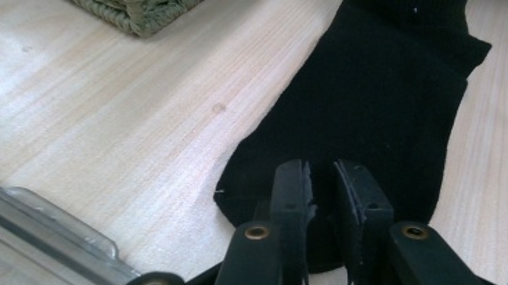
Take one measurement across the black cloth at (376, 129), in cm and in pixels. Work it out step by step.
Physical size ≈ 8.2 cm
Edges: (293, 78), (442, 169)
Apparent size = √((442 − 293)² + (169 − 78)²) = 175 px
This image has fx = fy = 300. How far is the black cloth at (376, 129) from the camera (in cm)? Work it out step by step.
Depth = focal length × physical size / apparent size = 300 × 8.2 / 175 = 14.1 cm
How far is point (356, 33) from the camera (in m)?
0.176
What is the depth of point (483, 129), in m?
0.170
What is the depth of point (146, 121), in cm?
12.4
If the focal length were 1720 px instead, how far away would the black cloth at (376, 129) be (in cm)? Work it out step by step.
Depth = focal length × physical size / apparent size = 1720 × 8.2 / 175 = 80.6 cm
